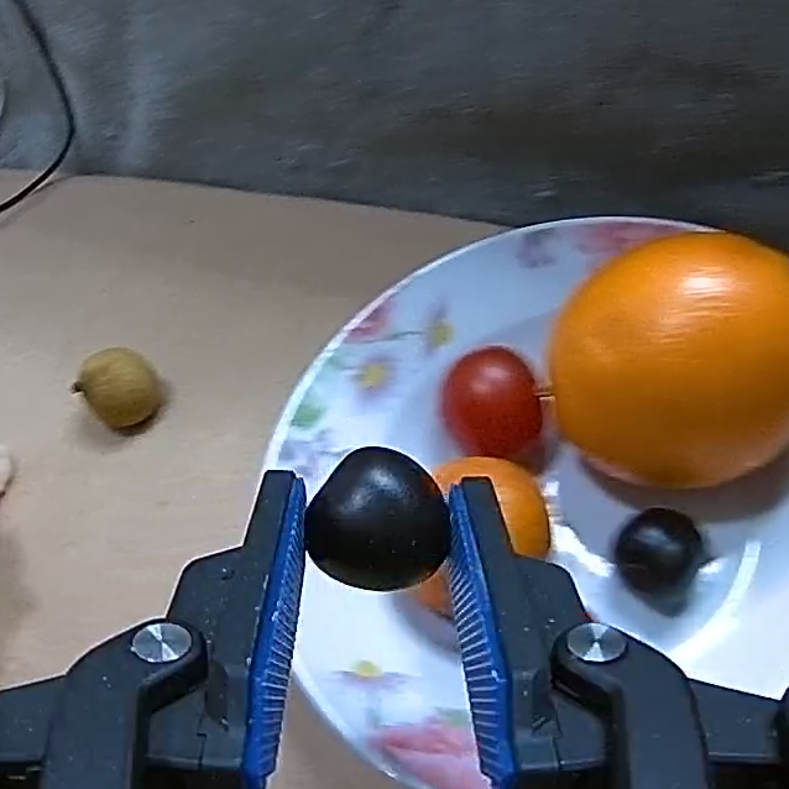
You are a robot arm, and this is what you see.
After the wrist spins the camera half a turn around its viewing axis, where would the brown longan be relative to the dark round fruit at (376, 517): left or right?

right

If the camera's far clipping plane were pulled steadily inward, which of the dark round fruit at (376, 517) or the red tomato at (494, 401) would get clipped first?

the red tomato

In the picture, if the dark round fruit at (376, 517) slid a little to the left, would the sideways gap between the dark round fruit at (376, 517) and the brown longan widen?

no

